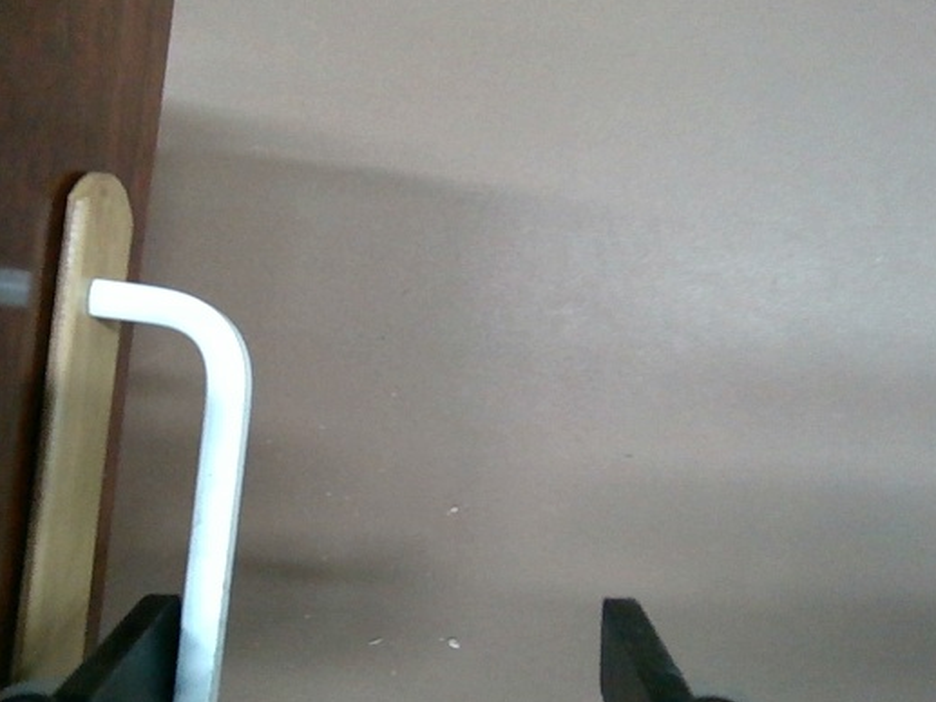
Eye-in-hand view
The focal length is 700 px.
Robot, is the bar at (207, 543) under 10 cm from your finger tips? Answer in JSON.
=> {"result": true}
